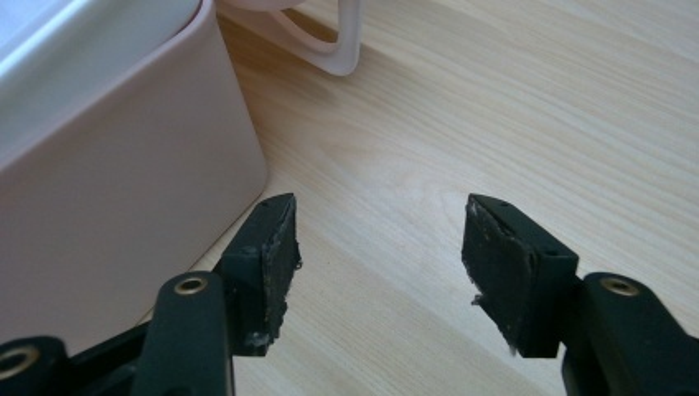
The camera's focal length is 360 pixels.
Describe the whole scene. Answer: A pale pink container with a whitish inner part stands at the left on a light wood-grain surface. A pale pink loop-shaped piece is at the top, and two black gripper fingers with worn inner faces reach in from the bottom. The surface between the fingers is bare.
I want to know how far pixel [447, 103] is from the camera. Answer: 10.4 inches
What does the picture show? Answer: Two black gripper fingers over a pale wood-grain surface, beside a pale pink container.
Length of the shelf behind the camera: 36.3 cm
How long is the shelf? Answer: 36.3 cm
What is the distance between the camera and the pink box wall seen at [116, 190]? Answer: 5.0 inches
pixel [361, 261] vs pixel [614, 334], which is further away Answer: pixel [361, 261]
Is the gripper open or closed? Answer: The gripper is open.
